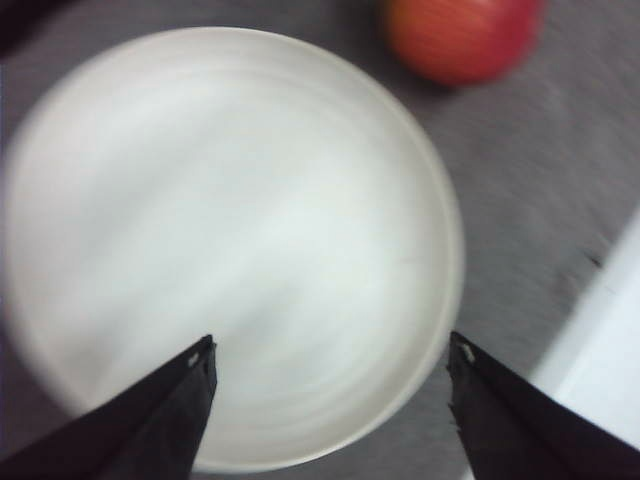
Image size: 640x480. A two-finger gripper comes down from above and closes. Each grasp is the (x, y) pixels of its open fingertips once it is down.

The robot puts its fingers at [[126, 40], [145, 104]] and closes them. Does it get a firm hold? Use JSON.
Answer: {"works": true}

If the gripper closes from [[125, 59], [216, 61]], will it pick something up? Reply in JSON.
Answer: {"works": false, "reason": "too_narrow"}

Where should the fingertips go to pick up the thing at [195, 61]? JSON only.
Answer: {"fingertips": [[171, 111], [178, 12]]}

